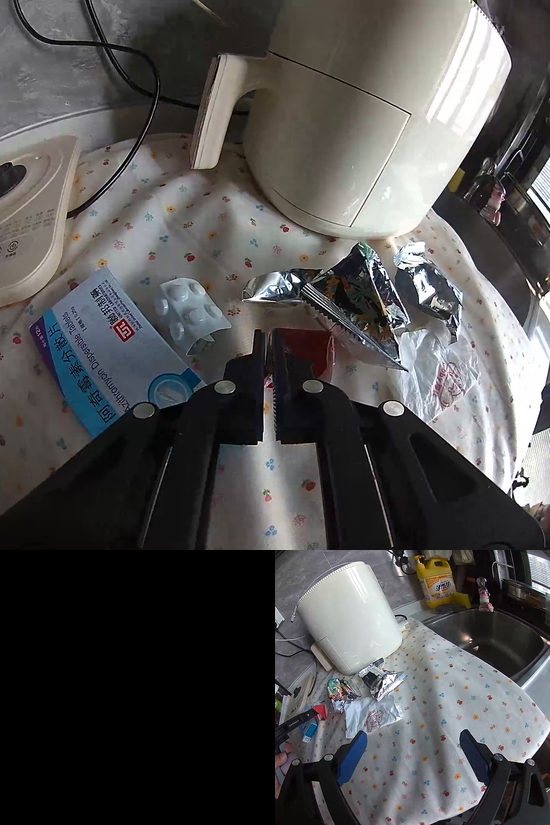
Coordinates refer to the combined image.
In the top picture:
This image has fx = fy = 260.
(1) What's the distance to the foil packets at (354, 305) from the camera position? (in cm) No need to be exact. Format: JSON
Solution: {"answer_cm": 15}
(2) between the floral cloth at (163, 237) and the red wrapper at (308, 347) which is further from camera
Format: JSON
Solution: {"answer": "floral cloth"}
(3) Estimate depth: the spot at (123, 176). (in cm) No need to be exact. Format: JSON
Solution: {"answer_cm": 21}
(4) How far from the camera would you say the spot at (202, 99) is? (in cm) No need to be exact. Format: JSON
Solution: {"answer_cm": 18}
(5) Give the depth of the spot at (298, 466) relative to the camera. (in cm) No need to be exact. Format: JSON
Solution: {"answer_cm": 12}
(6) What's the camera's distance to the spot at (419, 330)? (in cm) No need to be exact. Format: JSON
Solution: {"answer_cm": 19}
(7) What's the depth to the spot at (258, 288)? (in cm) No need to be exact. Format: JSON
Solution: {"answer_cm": 16}
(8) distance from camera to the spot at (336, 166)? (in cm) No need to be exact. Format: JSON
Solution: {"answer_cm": 17}
